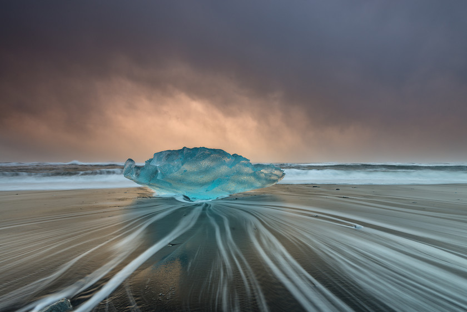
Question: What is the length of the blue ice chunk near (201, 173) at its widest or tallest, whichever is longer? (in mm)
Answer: 1950 mm

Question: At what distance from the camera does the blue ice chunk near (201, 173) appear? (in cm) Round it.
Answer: 278 cm

